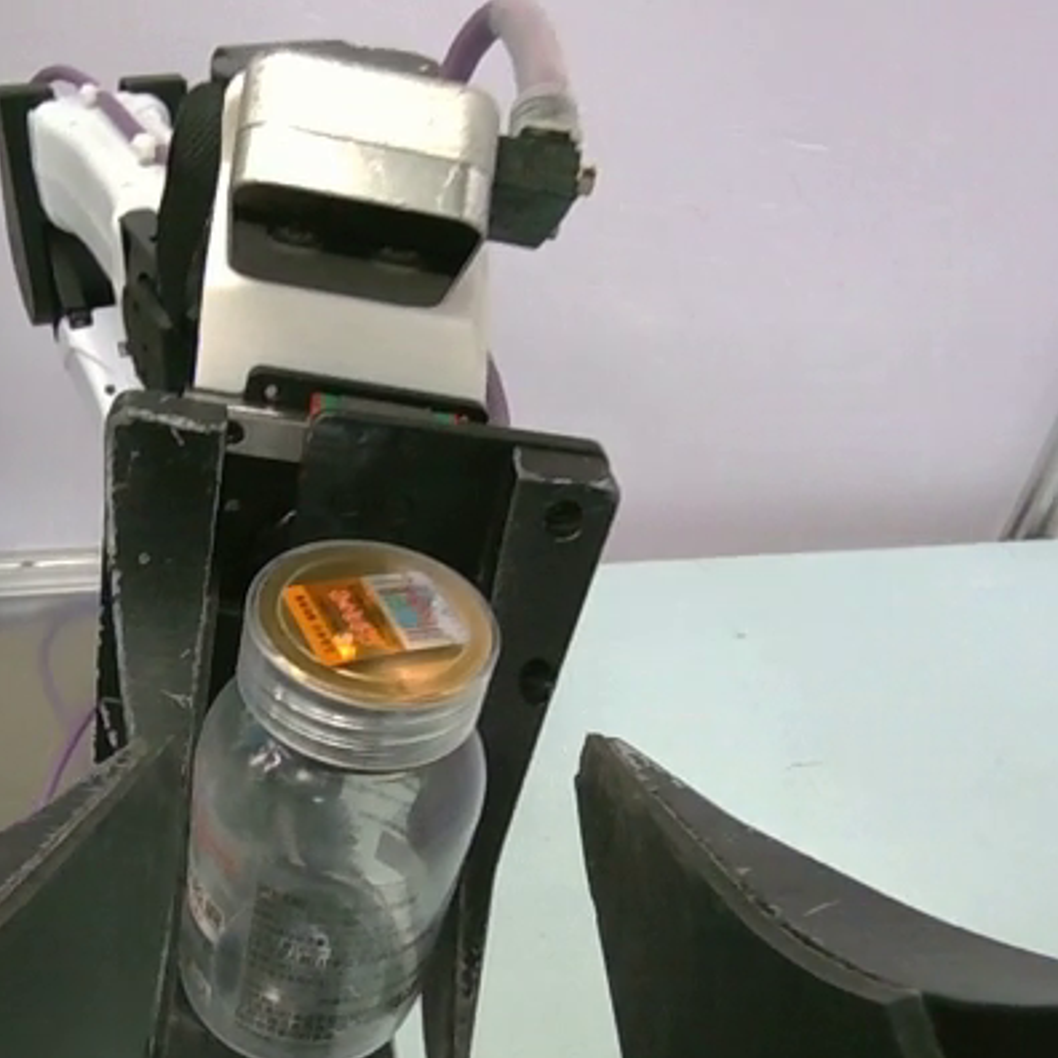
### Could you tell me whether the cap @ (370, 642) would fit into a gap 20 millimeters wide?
nope

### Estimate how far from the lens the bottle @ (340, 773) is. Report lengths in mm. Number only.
155

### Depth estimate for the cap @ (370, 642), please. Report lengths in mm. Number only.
156

